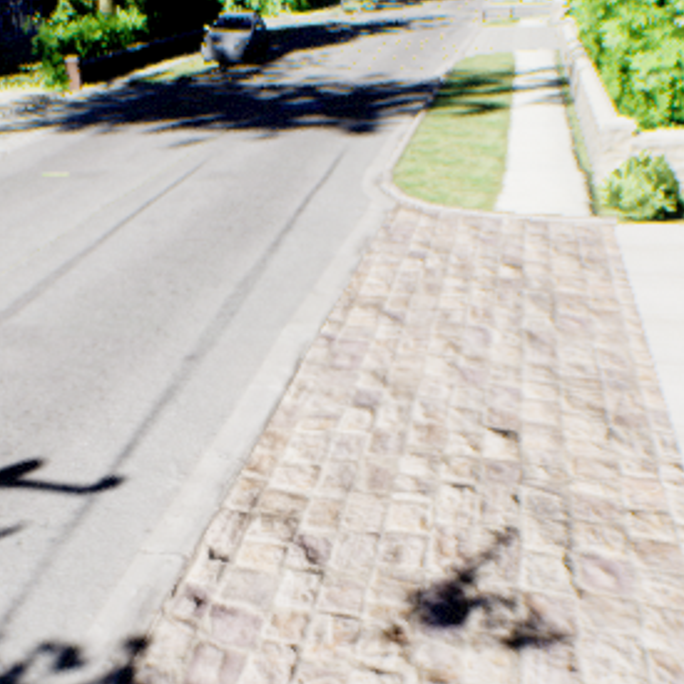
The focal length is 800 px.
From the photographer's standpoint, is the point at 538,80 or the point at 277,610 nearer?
the point at 277,610

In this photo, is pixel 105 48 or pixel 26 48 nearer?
pixel 105 48

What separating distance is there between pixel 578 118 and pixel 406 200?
7.49 metres

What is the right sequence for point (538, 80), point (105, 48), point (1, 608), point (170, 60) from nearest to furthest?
point (1, 608), point (538, 80), point (105, 48), point (170, 60)

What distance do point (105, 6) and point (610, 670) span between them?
3904 cm

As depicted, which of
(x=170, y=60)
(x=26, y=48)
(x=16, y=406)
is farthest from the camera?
(x=26, y=48)

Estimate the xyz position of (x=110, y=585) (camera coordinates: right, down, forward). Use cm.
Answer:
(-149, 156, 480)

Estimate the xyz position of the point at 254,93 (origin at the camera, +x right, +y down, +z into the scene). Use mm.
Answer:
(-2885, -7321, 26423)

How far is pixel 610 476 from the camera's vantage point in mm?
6201

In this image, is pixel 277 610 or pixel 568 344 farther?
pixel 568 344

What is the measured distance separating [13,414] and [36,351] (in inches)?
57.9

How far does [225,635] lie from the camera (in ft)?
14.5

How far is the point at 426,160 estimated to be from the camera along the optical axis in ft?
53.2

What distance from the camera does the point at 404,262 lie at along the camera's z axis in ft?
35.7

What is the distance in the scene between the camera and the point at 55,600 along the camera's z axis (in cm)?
466

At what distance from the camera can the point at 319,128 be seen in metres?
20.5

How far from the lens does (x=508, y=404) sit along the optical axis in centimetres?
720

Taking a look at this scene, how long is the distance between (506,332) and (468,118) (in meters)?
12.5

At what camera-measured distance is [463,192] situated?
13.9m

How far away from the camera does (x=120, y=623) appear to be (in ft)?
14.7

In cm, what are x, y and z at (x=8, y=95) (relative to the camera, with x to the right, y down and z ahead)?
(-1187, -848, 2904)

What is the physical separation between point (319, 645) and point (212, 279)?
22.1ft

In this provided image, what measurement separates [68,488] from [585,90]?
15.4 meters
